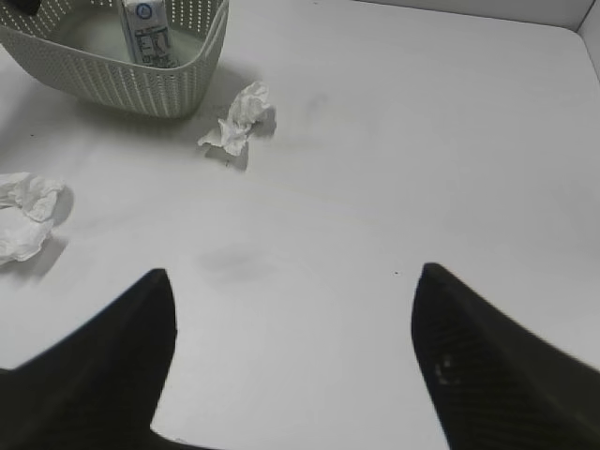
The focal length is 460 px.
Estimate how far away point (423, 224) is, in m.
0.396
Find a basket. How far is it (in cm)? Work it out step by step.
Location: (142, 83)
Edge pixels: (13, 59), (218, 59)
Apparent span = 218 - 13 = 205 px
True span: about 18.3 cm
Depth = focal length * true span / apparent span = 460 * 18.3 / 205 = 41.1 cm
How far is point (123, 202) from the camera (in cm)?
40.7
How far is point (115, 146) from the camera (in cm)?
45.3
